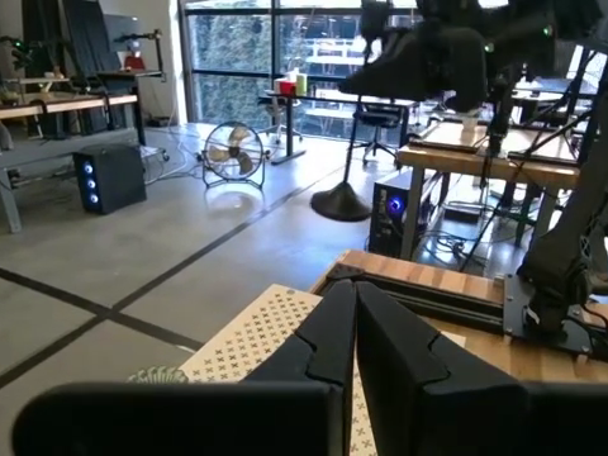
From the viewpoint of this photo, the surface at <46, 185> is 362 centimeters away.
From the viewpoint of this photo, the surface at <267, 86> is 532 centimeters away.
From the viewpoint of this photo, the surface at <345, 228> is 317 centimeters away.
